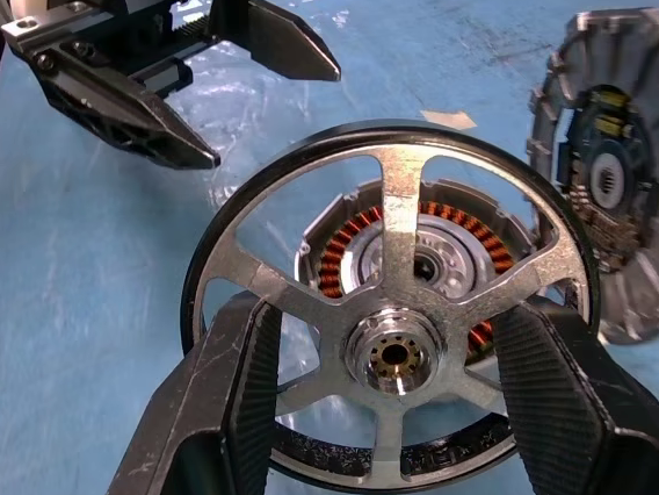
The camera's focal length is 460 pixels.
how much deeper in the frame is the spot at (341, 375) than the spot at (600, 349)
0.9 inches
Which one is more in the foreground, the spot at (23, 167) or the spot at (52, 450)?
The spot at (52, 450)
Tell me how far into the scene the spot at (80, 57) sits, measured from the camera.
6.0 inches
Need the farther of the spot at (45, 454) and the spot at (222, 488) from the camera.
The spot at (45, 454)
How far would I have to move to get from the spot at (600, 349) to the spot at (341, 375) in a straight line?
1.9 inches
